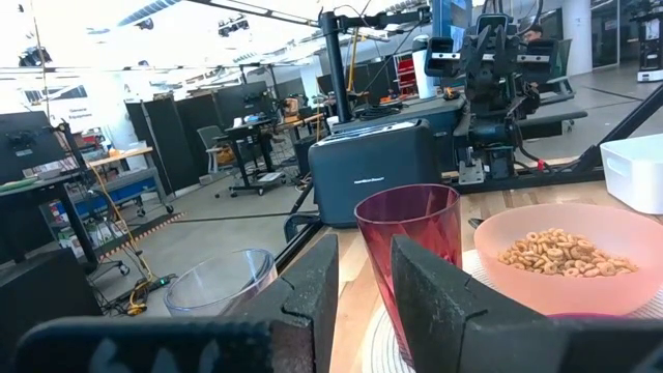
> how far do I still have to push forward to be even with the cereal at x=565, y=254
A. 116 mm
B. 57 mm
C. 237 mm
C.
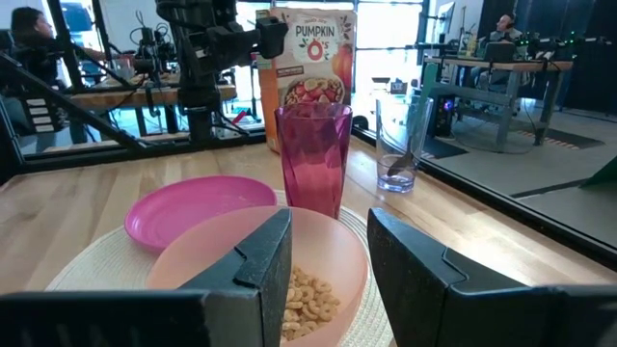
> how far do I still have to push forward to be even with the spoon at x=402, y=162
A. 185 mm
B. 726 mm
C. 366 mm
C.
